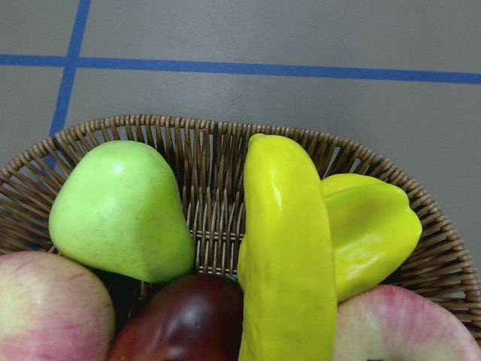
To grasp the green pear at (117, 219), what opening width is needed? Roughly is fine. Say it as you would aloud.
three inches
Where along the depth axis is the green pear at (117, 219), counting from the camera? Roughly is fine. Say it as you would aloud.
seven inches
For this image, determine the depth of the wicker basket at (204, 150). Roughly is fine. Say it as you would aloud.
nine inches
